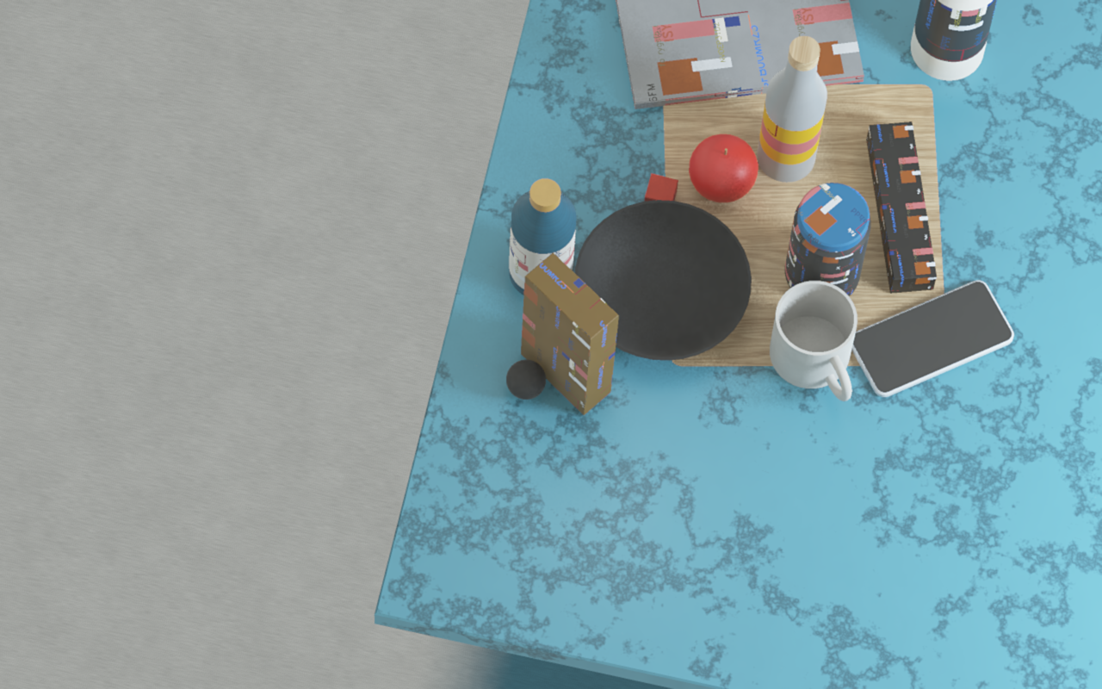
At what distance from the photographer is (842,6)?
450.3 centimetres

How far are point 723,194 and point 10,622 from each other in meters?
1.09

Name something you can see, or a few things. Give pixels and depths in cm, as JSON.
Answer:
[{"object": "phone", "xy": [931, 338], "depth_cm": 435.4}, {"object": "bottle", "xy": [541, 230], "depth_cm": 424.3}]

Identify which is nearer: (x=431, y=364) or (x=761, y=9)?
(x=761, y=9)

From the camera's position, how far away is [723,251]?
437.0 cm

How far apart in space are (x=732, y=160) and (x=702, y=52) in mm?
161

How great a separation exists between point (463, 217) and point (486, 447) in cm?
92.3

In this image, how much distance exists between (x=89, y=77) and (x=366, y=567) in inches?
28.35

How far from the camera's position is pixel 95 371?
16.707 ft

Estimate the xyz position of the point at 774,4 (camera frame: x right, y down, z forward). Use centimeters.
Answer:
(23.2, -35.2, 450.1)

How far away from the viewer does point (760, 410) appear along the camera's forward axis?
4.33m

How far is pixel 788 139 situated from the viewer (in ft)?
14.26

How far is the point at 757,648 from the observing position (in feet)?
13.85

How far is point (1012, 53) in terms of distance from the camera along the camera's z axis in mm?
4500

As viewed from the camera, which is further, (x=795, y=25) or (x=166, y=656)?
(x=166, y=656)

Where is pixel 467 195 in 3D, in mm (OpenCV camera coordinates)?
(-100, -179, 5201)

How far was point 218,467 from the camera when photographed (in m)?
5.05
